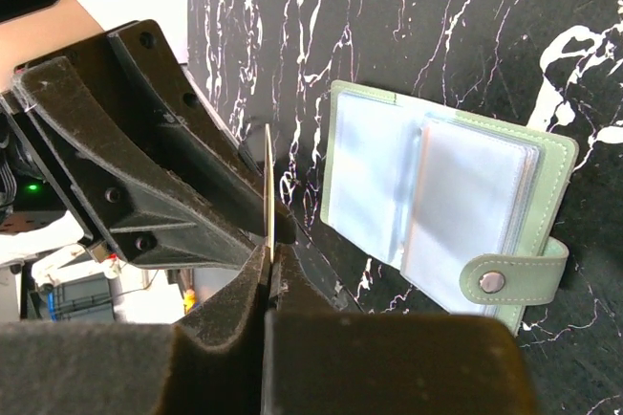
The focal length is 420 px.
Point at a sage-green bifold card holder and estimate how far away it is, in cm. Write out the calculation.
Pixel: (444, 185)
Edges: (418, 289), (465, 111)
Apparent size = sqrt((465 - 418)^2 + (289 - 111)^2) = 184 px
Physical size ≈ 9.8 cm
Distance = focal length * physical size / apparent size = 420 * 9.8 / 184 = 22.4 cm
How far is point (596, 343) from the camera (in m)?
0.16
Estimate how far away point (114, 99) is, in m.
0.19
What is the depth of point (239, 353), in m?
0.06
